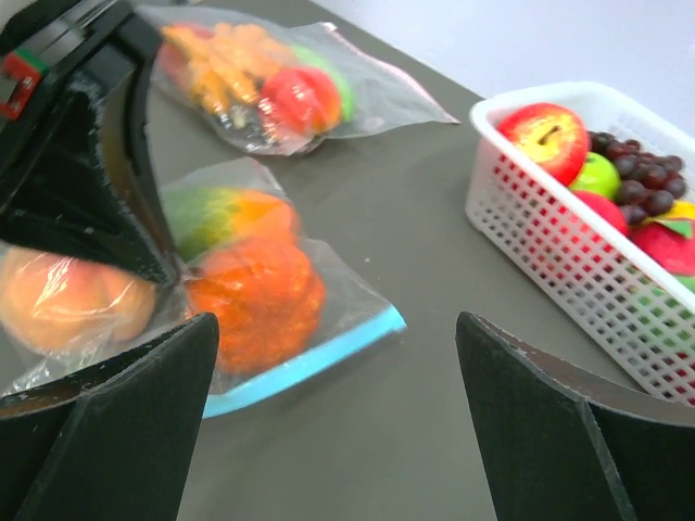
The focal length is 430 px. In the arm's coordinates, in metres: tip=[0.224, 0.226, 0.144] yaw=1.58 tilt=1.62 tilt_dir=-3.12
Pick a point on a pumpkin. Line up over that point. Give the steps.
Pumpkin: at (262, 287)
Going straight down, the gripper lands at: (280, 451)
Gap right in the picture ≈ -0.026 m
Gap up in the picture ≈ 0.061 m
Picture right, in the arm's axes = (cos(yaw), sin(yaw)) = (cos(1.58), sin(1.58)) = (-0.009, 1.000)
Picture up, in the arm's axes = (-sin(yaw), cos(yaw)) = (-1.000, -0.009)
Move = gap right × picture right + gap up × picture up = -0.026 × (-0.009, 1.000) + 0.061 × (-1.000, -0.009) = (-0.061, -0.027) m
Goal = tip + move = (0.224, 0.226) + (-0.061, -0.027) = (0.163, 0.199) m
Distance to move = √((-0.061)² + (-0.027)²) = 0.067 m
Lined up before moving (within 0.02 m)? 0.067 ≥ 0.02, so no
